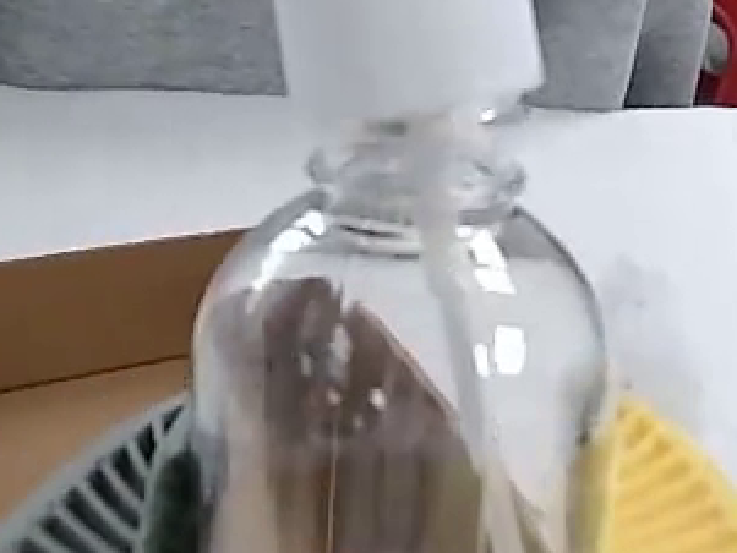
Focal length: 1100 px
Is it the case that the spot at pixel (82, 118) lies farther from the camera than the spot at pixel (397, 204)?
Yep
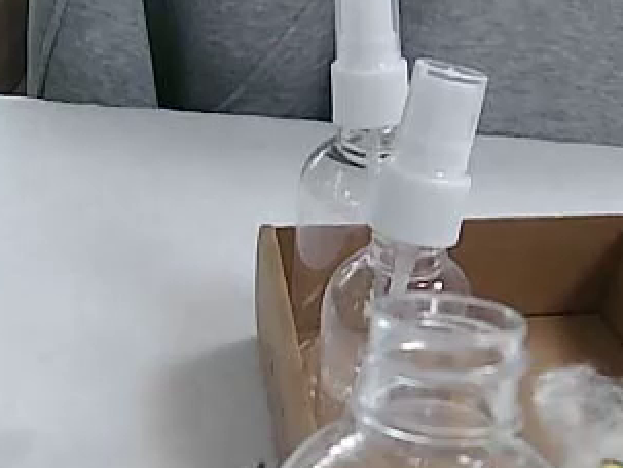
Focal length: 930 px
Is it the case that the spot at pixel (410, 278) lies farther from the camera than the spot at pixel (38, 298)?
Nope
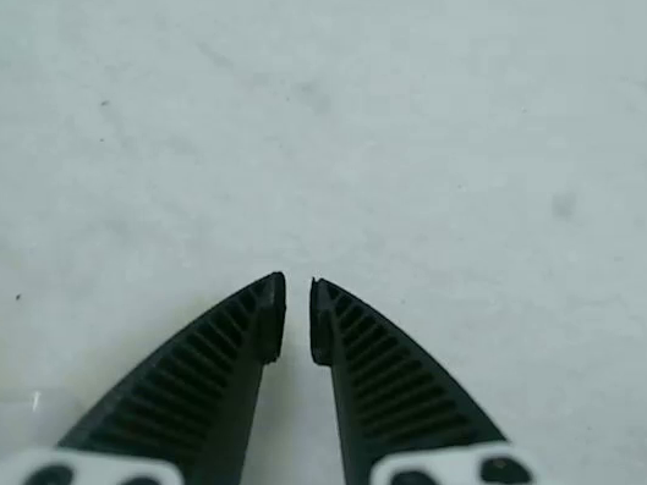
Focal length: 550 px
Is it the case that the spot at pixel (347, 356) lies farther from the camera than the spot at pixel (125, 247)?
Nope
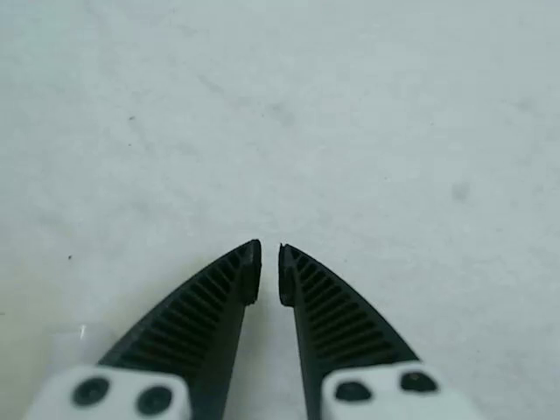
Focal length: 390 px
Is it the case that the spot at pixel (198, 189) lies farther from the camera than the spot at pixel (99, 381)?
Yep
